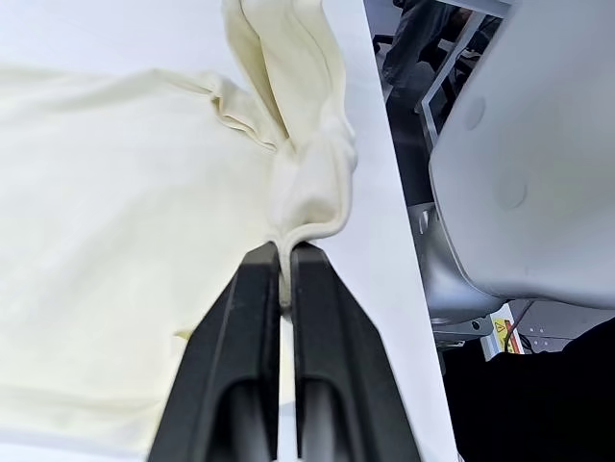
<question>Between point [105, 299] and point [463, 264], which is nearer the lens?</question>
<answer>Point [105, 299].</answer>
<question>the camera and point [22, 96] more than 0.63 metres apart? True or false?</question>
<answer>False.</answer>
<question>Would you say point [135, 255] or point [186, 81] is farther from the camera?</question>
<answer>Point [186, 81].</answer>
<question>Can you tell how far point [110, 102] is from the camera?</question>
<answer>0.266 metres.</answer>
